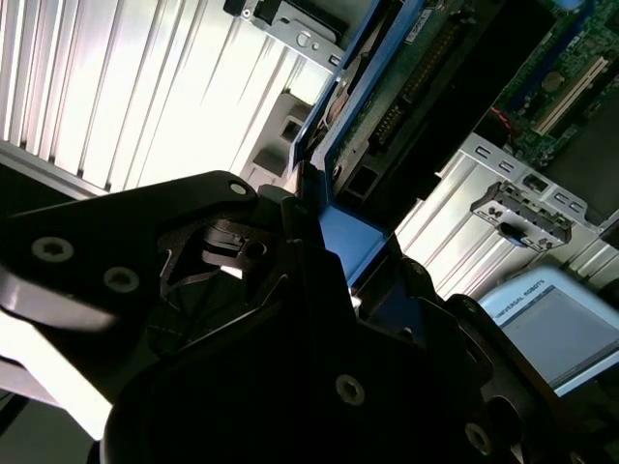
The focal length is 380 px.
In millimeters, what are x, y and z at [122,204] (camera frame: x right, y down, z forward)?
(-41, -6, 84)

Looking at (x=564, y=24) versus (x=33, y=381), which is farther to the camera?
(x=564, y=24)

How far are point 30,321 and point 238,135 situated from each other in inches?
16.99

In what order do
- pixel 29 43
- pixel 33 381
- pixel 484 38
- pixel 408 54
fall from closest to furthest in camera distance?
pixel 33 381
pixel 484 38
pixel 408 54
pixel 29 43

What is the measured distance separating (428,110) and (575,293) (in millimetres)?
510

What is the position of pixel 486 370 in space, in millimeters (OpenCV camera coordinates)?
(51, 40, 108)

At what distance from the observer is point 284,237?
0.352ft

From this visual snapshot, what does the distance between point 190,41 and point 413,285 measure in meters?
0.42

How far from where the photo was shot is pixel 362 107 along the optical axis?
15.3 centimetres

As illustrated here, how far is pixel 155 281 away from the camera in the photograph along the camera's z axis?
72 millimetres

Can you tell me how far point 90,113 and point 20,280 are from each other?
49.8 cm

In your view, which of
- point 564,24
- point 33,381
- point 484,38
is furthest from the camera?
point 564,24

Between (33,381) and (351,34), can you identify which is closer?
(33,381)

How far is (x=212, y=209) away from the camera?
9.7 cm

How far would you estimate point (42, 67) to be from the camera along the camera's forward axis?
1.487ft

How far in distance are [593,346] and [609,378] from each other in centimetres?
154.3

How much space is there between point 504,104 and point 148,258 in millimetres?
436

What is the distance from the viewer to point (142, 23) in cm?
42.0

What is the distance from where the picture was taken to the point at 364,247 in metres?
0.13

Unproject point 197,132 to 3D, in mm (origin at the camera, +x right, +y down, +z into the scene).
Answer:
(-138, -121, 476)

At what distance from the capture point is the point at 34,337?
0.213 feet

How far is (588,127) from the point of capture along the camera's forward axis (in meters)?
0.40

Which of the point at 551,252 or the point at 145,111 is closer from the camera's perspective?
the point at 145,111
